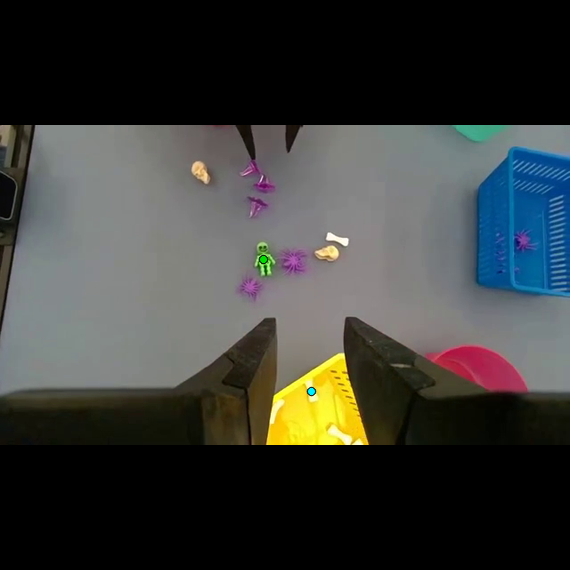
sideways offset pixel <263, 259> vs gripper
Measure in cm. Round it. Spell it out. Left: three centimetres.
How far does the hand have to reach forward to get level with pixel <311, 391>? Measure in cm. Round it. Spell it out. Fourteen centimetres.
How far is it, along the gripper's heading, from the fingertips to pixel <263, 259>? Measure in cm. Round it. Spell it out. Nineteen centimetres.
